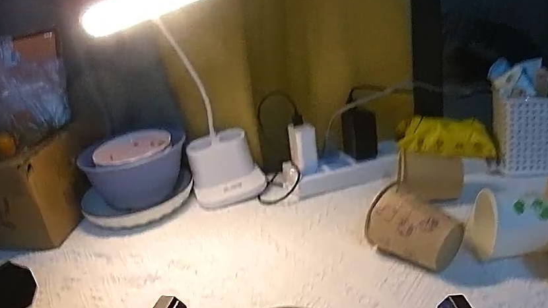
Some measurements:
**Approaching the lamp to sweep it apart from the cup: come at it from the left or right, in camera terms?
(a) left (b) right**
b

**Sorting the image centre and the white basket @ <527, 124> by x ascending, which comes first, the object or the centre?
(a) the object (b) the centre**
b

**If the lamp were in the middle of the frame, which direction, right or left, would the camera turn to put the cup there instead?
(a) right (b) left**
a

**Swinging the camera left or right: which one points it more at the purple bowl @ <142, 184>?
(a) left (b) right**
a

**If this photo were turned upside down, which would then appear lower in it: the lamp or the cup?
(a) the lamp (b) the cup**
a

